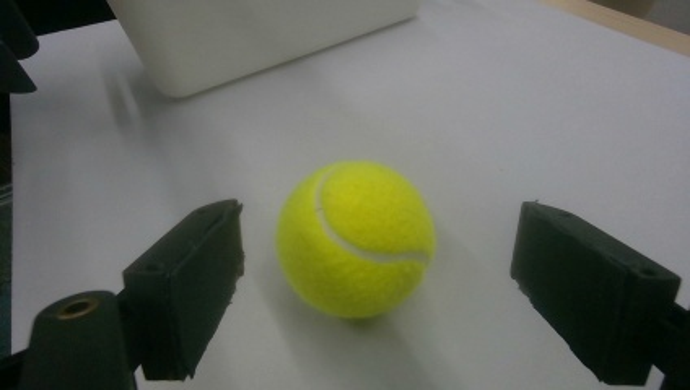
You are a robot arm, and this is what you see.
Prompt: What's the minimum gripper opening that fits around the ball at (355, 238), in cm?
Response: 6.1 cm

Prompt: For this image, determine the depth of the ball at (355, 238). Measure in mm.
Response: 123 mm

